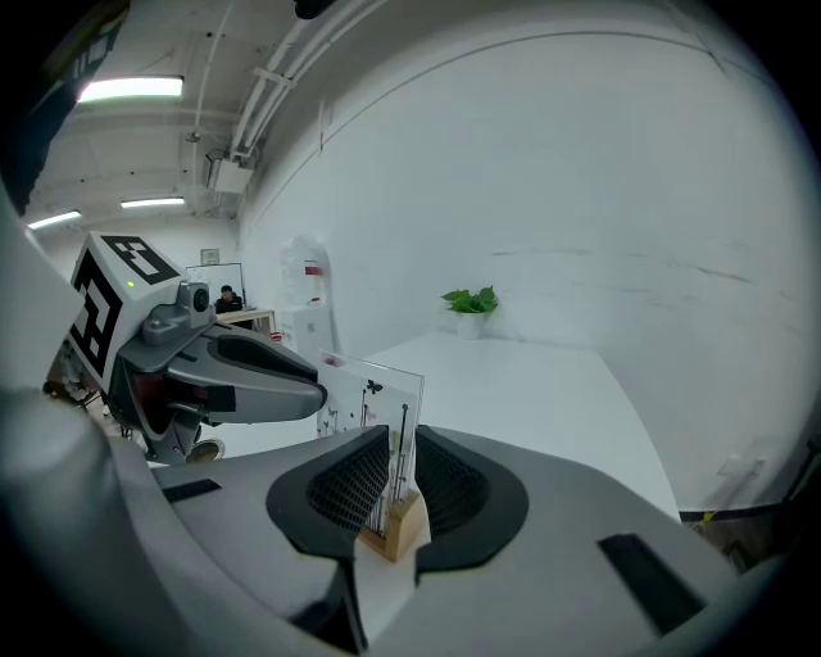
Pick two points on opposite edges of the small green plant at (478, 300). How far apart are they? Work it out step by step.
True size: about 17.0 cm
Edges: (449, 304), (497, 298)
Size in pixels = sqrt((497 - 449)^2 + (304 - 298)^2) = 48 px
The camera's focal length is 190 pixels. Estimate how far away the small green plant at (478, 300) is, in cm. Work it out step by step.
Distance from the camera = focal length * true size / size in pixels = 190 * 17.0 / 48 = 67.3 cm
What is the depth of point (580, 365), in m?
0.41
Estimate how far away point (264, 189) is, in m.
1.97
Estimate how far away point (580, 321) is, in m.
0.50
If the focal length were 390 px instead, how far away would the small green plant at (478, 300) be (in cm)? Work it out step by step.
Distance from the camera = focal length * true size / size in pixels = 390 * 17.0 / 48 = 138.1 cm
